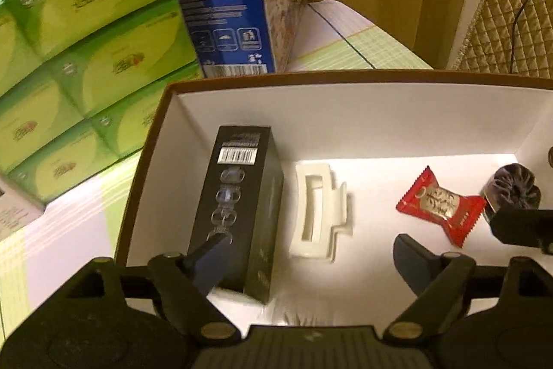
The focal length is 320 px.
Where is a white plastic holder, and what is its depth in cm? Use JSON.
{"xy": [334, 199], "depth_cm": 26.6}
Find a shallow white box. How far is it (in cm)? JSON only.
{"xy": [377, 127], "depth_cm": 27.3}
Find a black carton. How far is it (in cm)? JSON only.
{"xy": [238, 206], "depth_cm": 20.9}
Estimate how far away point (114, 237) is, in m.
0.281
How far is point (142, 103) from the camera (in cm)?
29.3
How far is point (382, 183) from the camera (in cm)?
30.1
